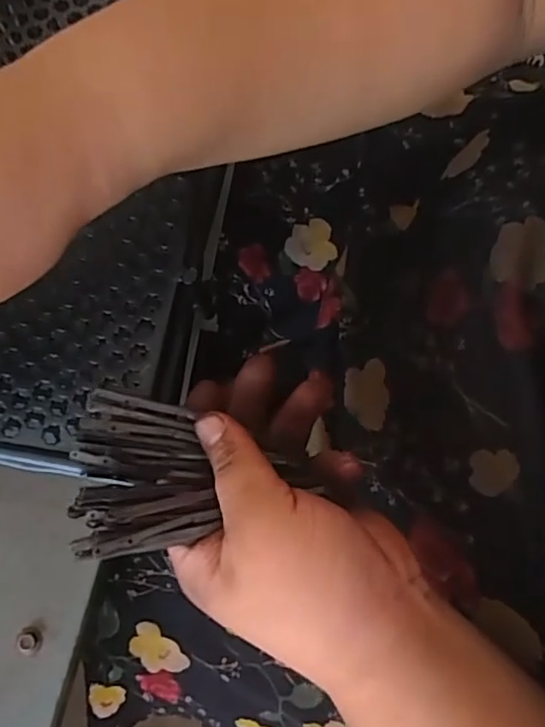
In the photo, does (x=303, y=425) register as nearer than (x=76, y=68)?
No

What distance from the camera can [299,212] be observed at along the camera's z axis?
16.20 inches

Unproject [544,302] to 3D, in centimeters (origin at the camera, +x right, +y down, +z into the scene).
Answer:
(12.5, -2.8, 26.9)

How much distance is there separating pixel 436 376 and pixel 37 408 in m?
0.190

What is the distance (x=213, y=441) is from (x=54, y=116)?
0.132 m

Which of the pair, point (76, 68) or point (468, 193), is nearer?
point (76, 68)

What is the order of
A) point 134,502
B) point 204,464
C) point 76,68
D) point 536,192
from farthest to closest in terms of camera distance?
point 536,192 > point 204,464 > point 134,502 > point 76,68

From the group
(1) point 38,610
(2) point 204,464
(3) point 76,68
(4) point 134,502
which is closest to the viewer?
(3) point 76,68

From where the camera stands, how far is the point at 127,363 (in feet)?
0.840

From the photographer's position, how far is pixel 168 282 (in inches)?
10.50

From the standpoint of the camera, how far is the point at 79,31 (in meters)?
0.207

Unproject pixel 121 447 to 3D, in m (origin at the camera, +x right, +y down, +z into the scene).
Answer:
(-0.062, 0.035, 0.241)

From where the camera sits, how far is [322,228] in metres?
0.410

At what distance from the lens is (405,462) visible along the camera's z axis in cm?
30.1

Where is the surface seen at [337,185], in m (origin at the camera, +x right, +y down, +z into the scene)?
(0.045, -0.123, 0.404)

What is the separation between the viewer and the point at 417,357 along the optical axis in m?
0.313

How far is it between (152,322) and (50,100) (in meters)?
0.100

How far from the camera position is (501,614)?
0.857 ft

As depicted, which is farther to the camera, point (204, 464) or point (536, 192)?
point (536, 192)

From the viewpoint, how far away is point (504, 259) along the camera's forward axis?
0.273m

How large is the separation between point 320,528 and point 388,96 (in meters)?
0.187

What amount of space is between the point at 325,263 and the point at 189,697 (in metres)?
0.306
